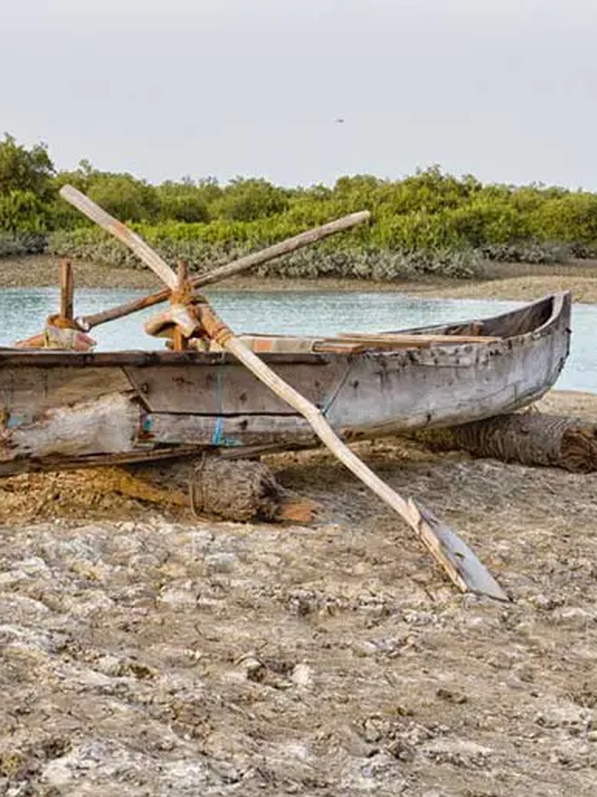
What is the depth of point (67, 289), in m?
7.453
